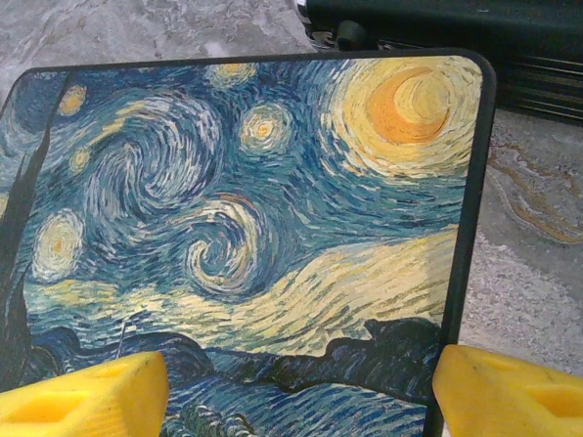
Between point (69, 424) and point (234, 251), which is further from where the shot was taken? -> point (234, 251)
How far is point (69, 424) away from point (544, 197)? I need it in mm. Number only. -> 188
What depth would a depth sensor at the camera report for point (426, 41)? I need it in mm. Number only. -> 164
What's the spatial distance between point (234, 251) and point (426, 41)? I need it in mm. Number only. -> 122
Point (94, 27) and point (13, 322): distance? I need it in mm. Number only. -> 328
What is the depth value of point (13, 322)? I need it in mm. Number only. -> 162
